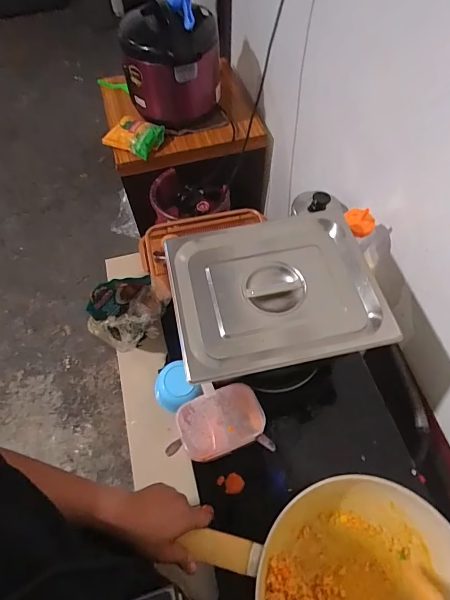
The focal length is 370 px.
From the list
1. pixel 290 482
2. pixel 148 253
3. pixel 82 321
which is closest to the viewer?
pixel 290 482

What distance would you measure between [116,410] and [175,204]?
0.77m

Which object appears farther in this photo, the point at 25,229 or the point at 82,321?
the point at 25,229

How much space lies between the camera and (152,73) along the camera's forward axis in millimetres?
1076

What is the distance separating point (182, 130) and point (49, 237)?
84.9cm

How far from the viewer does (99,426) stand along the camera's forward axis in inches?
52.84

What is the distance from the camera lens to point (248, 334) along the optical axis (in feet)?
1.88

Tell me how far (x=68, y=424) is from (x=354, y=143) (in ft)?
4.30

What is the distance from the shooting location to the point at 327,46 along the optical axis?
0.94m

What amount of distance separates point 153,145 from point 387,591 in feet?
4.00

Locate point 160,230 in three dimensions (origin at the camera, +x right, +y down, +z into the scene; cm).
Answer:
(-17.0, -18.2, 97.7)

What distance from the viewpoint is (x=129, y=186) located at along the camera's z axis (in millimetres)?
1314

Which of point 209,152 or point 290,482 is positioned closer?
point 290,482

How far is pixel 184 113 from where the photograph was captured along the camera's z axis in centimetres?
121.2

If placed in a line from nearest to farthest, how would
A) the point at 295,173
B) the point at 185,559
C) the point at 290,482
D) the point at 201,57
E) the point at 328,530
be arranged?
the point at 185,559 < the point at 328,530 < the point at 290,482 < the point at 201,57 < the point at 295,173

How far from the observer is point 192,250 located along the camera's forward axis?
644mm

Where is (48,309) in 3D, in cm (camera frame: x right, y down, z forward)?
(-74.4, 3.9, 156.7)

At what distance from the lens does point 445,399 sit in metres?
0.69

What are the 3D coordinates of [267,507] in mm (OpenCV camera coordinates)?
(70, 343, 615)

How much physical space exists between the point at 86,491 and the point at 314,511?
33.3 centimetres

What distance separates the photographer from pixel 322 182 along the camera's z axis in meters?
1.12

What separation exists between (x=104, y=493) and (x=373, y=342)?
41.3 cm

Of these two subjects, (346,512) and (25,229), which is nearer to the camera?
(346,512)
